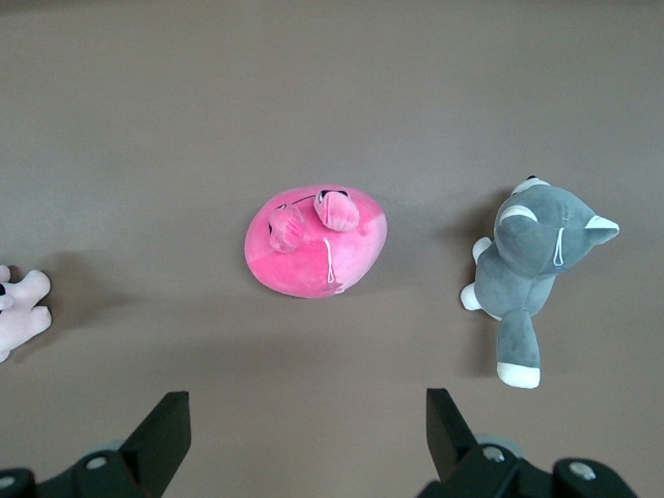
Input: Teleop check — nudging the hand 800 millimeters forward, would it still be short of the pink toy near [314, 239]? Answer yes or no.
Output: no
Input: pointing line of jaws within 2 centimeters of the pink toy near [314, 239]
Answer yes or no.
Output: no
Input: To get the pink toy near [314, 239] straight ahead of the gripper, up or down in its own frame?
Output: up
